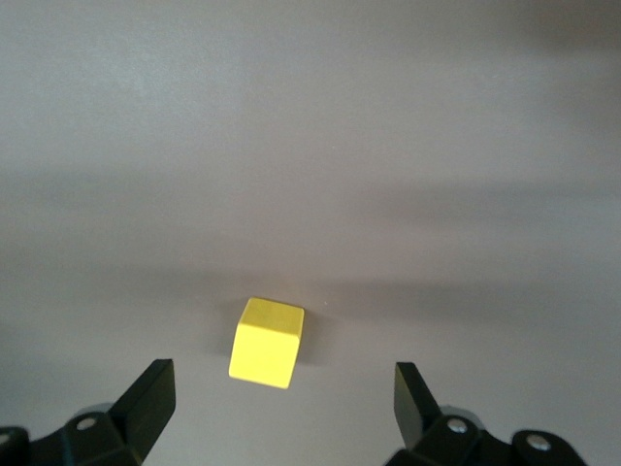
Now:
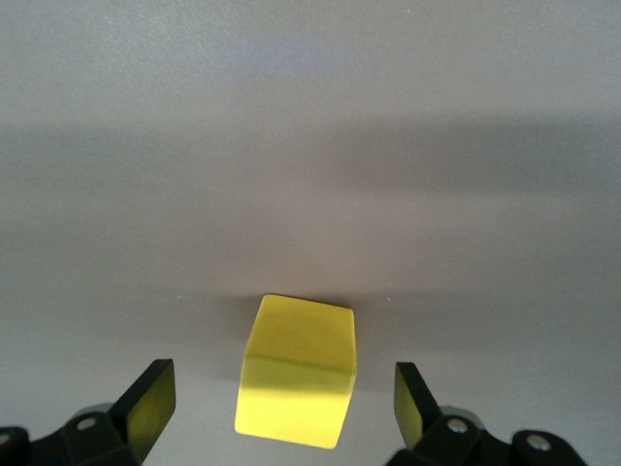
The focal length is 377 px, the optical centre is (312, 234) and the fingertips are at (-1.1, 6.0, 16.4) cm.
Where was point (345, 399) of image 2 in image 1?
[294, 352]
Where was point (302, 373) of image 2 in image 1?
[272, 335]
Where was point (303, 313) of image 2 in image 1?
[274, 308]
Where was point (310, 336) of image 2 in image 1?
[276, 319]
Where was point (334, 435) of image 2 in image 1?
[287, 377]
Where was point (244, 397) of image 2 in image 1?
[236, 352]
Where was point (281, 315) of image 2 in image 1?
[261, 307]
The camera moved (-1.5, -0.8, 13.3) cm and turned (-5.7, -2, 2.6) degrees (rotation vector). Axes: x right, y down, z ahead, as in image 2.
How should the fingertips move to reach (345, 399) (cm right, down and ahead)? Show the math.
Same point in image 1: (294, 352)
Lens distortion: small
With the camera's turn undone = (294, 352) rotated by (5.7, 2, -2.6) degrees = (312, 312)
Disparity in y = 312 - 399 = -87 px
Pixels from centre = 312 - 234 = 78 px
Depth = (focal length * move down - pixels from centre * move ahead) / disparity = (377 * (-0.8) - 78 * 13.3) / (-87) = (-301.6 - 1037.4) / (-87) = -1339 / (-87) = 15.4 cm
Right of the camera = (x - centre x) * depth / focal length = (345 - 312) * 15.4 / 377 = 1.3 cm
Down from the camera = (y - centre y) * depth / focal length = (399 - 234) * 15.4 / 377 = 6.7 cm
From the fingertips = (right, down, depth) - fingertips = (1.3, 6.7, 15.4) - (-1.1, 6.0, 16.4) = (2.4, 0.7, -1.0) cm
Between the fingers? maybe
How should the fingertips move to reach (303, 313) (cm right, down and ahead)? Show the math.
Same point in image 1: (274, 308)
Lens distortion: small
With the camera's turn undone = (274, 308) rotated by (5.7, 2, -2.6) degrees = (290, 271)
Disparity in y = 271 - 313 = -42 px
Pixels from centre = 271 - 234 = 37 px
Depth = (focal length * move down - pixels from centre * move ahead) / disparity = (377 * (-0.8) - 37 * 13.3) / (-42) = (-301.6 - 492.1) / (-42) = -793.7 / (-42) = 18.9 cm
Right of the camera = (x - centre x) * depth / focal length = (303 - 312) * 18.9 / 377 = -0.5 cm
Down from the camera = (y - centre y) * depth / focal length = (313 - 234) * 18.9 / 377 = 4.0 cm
From the fingertips = (right, down, depth) - fingertips = (-0.5, 4.0, 18.9) - (-1.1, 6.0, 16.4) = (0.6, -2.0, 2.5) cm
Between the fingers? no
